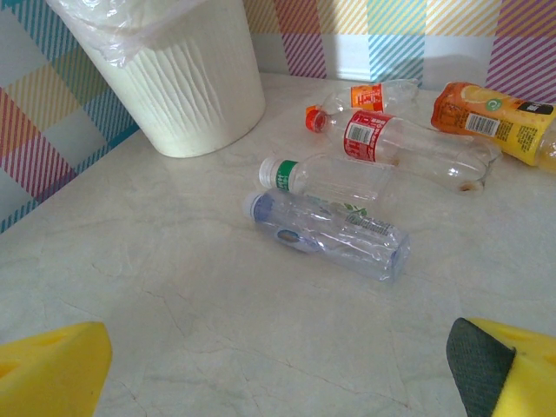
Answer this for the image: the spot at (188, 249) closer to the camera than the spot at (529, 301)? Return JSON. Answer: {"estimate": false}
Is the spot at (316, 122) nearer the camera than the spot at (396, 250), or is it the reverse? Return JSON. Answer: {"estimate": "spot at (396, 250)"}
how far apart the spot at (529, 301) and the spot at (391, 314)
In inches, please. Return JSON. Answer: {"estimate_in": 4.4}
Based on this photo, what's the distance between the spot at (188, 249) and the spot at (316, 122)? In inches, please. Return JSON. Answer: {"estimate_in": 9.5}
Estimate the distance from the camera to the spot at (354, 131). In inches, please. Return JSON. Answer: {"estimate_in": 16.2}
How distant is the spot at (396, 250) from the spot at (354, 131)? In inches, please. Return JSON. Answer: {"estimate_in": 6.8}
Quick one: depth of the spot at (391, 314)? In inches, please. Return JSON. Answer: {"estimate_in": 12.0}
